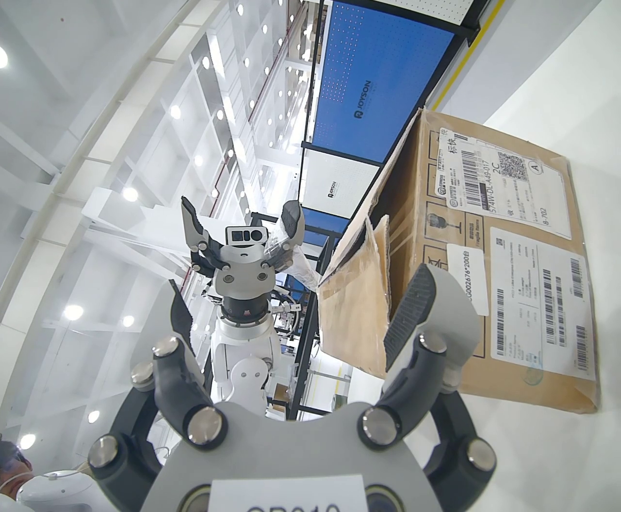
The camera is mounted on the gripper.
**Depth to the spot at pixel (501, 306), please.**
15.4 cm

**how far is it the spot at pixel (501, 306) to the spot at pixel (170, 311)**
19.8 cm

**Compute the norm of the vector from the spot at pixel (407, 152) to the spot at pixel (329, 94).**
234.6 cm

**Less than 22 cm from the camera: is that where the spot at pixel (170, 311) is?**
yes

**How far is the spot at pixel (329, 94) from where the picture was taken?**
211.3 cm

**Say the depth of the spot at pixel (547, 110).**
24.5 cm

